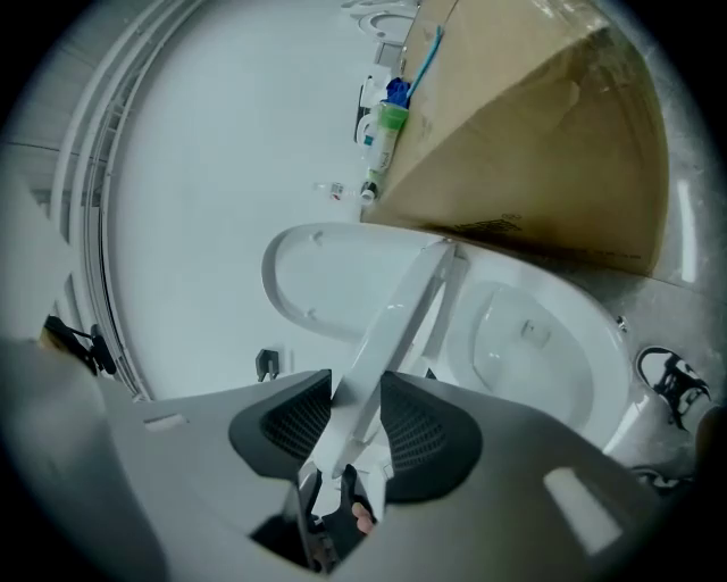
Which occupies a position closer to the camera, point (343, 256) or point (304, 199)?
point (343, 256)

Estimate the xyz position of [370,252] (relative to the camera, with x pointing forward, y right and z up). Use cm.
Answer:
(49.6, 3.1, 11.0)

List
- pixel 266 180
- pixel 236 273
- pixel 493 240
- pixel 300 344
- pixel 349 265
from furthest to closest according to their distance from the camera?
pixel 300 344 → pixel 236 273 → pixel 266 180 → pixel 349 265 → pixel 493 240

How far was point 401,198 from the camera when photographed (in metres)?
0.317

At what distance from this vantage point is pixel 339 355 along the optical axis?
0.926 m

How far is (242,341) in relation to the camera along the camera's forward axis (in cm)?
84.4

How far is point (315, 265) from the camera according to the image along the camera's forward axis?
0.524m

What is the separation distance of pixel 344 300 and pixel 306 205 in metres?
0.465

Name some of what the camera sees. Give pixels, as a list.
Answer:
- seat (399,330)

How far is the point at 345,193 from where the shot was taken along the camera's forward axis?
1.923ft

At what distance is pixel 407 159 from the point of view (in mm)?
231

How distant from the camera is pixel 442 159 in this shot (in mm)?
156

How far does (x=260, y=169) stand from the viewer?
61.5cm

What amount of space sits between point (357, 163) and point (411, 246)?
491 millimetres

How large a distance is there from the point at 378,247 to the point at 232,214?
0.715 metres

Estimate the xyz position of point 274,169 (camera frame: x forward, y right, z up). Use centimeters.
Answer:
(62.3, -38.2, 53.5)

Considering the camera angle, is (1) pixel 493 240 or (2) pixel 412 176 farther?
(1) pixel 493 240

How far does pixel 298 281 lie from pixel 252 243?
38.5cm
